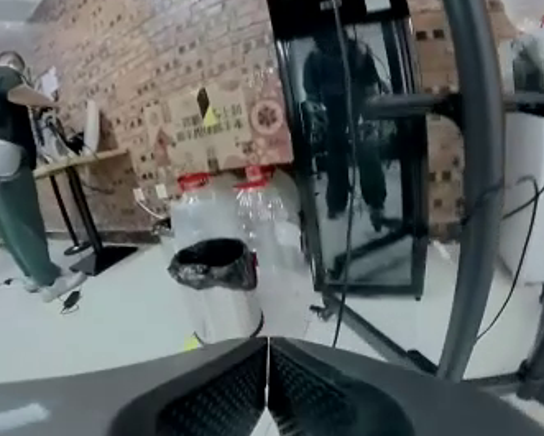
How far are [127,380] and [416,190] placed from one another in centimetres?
73.4

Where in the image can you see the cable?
[344,51]

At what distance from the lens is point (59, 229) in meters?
2.21

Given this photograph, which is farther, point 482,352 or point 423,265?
point 423,265

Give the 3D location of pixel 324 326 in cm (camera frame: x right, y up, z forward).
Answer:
(16.4, -34.1, 72.5)

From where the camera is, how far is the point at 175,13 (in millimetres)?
1029

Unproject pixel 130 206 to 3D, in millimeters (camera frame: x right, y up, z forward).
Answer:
(-1029, 85, 1657)

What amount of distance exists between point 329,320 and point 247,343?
2.381ft

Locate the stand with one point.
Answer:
[474,165]

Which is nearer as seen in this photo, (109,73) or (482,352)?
(482,352)

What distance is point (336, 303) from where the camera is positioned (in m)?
0.68

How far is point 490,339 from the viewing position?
50.1 centimetres

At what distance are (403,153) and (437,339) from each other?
1.740 feet

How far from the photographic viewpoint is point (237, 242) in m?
0.79

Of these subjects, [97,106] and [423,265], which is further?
[97,106]

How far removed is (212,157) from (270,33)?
0.64 metres

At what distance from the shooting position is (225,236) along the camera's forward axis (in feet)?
2.82

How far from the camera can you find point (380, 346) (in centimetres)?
50.1

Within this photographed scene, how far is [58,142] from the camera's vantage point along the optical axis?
3.771ft
